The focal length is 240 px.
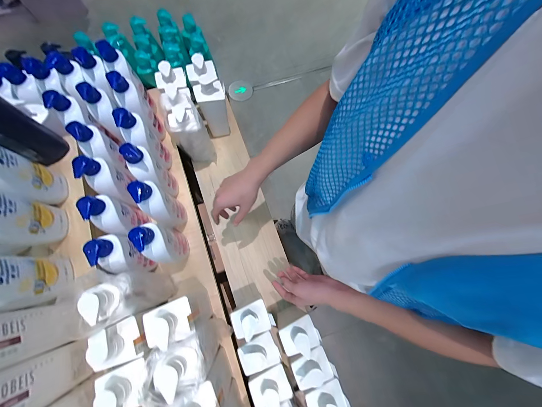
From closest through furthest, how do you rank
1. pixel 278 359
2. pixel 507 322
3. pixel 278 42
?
pixel 507 322 → pixel 278 359 → pixel 278 42

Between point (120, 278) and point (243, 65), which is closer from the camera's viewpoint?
point (120, 278)

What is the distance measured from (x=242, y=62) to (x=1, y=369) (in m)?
2.14

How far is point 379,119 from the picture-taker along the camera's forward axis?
24.3cm

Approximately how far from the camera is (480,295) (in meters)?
0.22

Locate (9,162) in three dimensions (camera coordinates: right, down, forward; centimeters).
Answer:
(-45.4, -7.1, 41.8)

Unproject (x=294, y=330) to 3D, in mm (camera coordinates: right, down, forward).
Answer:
(53, 286, 541)

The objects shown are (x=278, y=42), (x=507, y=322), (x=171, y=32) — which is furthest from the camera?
(x=278, y=42)

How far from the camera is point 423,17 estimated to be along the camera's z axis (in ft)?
0.64

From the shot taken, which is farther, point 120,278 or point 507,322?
point 120,278

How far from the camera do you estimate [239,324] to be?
0.55m

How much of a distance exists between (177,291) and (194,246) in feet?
0.40

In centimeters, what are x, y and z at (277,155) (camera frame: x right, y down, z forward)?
(1.3, -9.8, 49.3)

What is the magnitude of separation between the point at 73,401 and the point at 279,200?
1301mm

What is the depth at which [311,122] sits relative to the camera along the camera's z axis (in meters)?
0.46

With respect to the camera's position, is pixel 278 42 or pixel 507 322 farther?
pixel 278 42

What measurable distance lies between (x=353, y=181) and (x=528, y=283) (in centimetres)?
17.4

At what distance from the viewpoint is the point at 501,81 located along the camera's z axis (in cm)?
15.7

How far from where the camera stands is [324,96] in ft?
1.44

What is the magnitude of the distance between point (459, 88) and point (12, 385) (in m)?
0.59

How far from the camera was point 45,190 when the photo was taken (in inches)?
18.80

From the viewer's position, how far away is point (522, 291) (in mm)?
191

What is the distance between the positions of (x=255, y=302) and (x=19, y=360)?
1.282 feet
